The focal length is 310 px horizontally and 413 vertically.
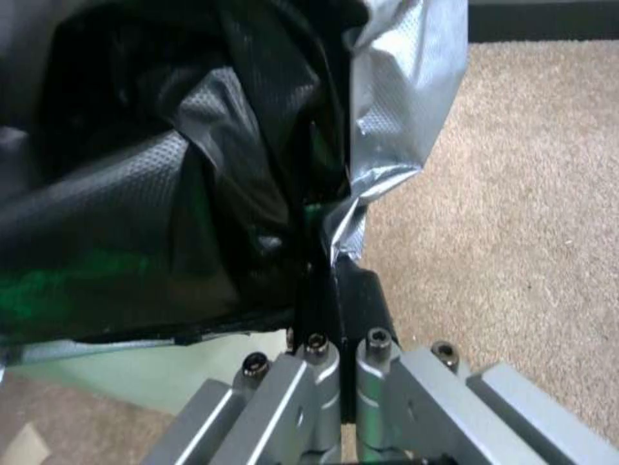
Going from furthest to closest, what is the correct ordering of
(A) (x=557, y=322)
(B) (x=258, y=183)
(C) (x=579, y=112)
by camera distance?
(C) (x=579, y=112) → (A) (x=557, y=322) → (B) (x=258, y=183)

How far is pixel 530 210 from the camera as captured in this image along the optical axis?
39.4 cm

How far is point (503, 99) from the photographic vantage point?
46.3 centimetres

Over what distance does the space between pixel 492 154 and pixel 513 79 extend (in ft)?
0.41

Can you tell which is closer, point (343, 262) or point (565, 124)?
point (343, 262)

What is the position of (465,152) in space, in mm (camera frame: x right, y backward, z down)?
(215, -430, -85)

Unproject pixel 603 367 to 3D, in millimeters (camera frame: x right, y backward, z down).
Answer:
(305, -324, 104)

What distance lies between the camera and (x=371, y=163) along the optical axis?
0.402ft

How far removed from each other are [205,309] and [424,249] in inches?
12.31

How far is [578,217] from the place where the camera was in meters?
0.39

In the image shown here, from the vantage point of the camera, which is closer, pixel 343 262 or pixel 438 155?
pixel 343 262

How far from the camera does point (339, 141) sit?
0.370 feet

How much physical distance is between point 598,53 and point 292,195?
2.063ft

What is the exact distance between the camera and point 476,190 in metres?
0.41

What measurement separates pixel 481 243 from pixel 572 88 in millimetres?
270

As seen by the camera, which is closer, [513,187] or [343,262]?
[343,262]

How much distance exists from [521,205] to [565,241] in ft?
0.19

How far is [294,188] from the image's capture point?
0.390 feet

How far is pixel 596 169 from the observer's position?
0.41 metres

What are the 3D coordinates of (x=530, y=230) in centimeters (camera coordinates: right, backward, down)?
(27.3, -38.4, -0.4)

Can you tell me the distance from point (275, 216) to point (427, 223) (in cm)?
31.7

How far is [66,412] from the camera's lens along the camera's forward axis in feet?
1.06

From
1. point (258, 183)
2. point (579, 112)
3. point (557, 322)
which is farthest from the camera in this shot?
point (579, 112)
